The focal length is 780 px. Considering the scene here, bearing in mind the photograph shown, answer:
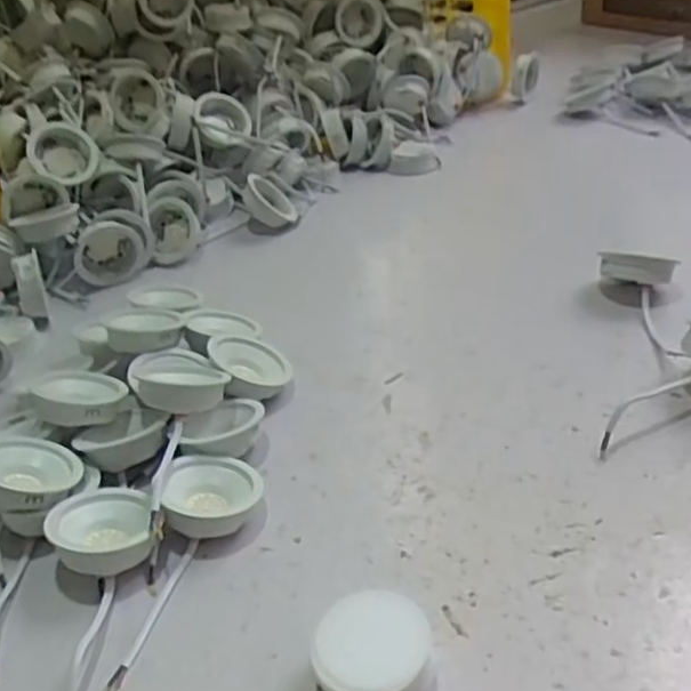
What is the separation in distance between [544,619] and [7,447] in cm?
36.7

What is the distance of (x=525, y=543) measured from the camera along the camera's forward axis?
48.2cm

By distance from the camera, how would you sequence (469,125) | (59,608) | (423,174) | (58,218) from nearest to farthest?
(59,608), (58,218), (423,174), (469,125)

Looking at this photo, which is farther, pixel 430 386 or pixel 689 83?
pixel 689 83

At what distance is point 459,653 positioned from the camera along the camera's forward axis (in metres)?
0.422

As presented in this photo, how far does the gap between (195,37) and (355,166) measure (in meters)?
0.293

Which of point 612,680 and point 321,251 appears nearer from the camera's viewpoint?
point 612,680

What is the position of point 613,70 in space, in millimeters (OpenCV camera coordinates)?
(398, -408, 1171)

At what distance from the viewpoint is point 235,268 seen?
0.808m

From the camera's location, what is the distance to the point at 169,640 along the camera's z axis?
1.462ft

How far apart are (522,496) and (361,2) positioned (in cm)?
92.3

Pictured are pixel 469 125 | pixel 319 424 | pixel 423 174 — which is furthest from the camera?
pixel 469 125

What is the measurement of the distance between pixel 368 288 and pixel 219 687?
0.432 meters

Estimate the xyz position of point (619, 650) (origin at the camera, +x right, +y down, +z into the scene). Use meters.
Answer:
(0.146, 0.163, 0.415)

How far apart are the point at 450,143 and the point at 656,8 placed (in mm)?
627

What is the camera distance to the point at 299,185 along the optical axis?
3.190ft

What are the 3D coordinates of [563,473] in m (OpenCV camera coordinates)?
(0.149, 0.087, 0.531)

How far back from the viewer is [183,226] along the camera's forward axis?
86.5 cm

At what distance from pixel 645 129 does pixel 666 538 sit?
73.1 cm

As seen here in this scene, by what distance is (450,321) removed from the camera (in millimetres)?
706

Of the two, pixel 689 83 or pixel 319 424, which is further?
pixel 689 83

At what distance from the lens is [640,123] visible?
1065mm

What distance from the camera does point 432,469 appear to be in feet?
1.794
